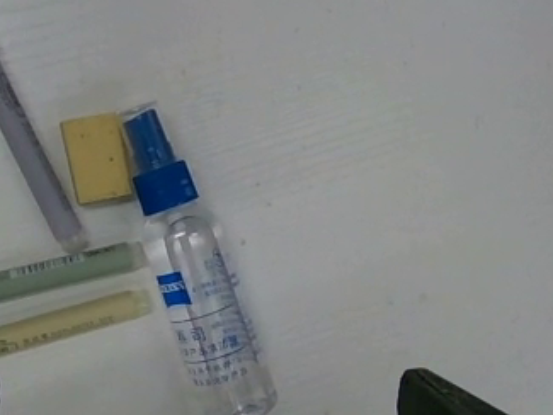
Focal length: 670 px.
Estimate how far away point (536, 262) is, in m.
0.33
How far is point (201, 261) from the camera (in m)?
0.25
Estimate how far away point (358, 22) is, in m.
0.29
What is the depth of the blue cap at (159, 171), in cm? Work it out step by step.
Actual size ~ 4.0 cm
Edge pixels: (137, 109), (172, 208)
Size in the image = sqrt((172 - 137)**2 + (208 - 109)**2) = 105 px
Depth = focal length * actual size / size in the image = 670 * 4.0 / 105 = 25.5 cm
